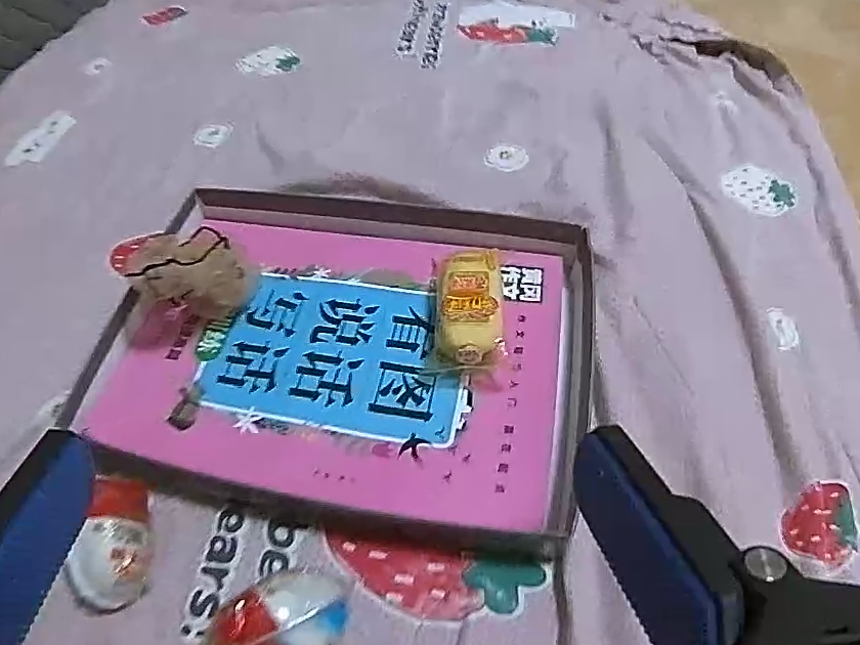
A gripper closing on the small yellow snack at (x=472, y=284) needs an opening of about 4.0 centimetres.
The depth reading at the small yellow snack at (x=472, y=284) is 39.2 centimetres.
